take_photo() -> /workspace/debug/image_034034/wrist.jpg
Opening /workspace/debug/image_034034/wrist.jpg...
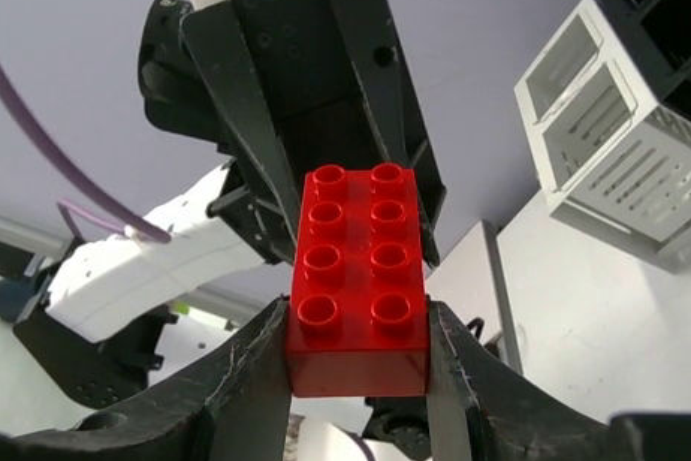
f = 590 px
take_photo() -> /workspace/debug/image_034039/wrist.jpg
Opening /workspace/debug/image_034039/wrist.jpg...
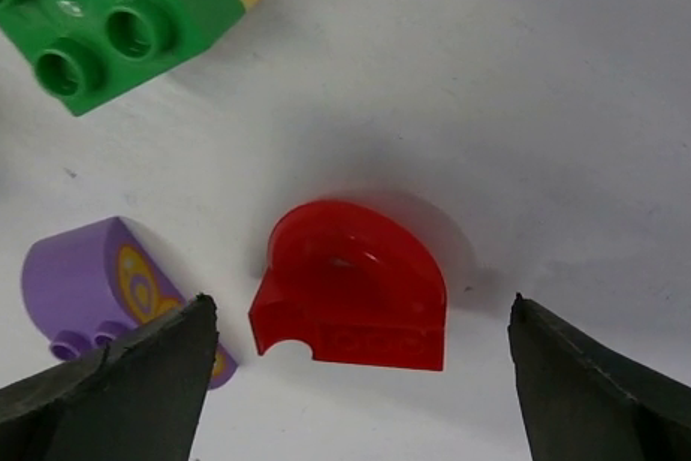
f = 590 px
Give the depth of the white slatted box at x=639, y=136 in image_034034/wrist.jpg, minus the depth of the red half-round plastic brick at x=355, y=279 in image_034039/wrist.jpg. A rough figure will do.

24 cm

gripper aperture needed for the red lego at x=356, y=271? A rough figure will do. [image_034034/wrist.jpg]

3 cm

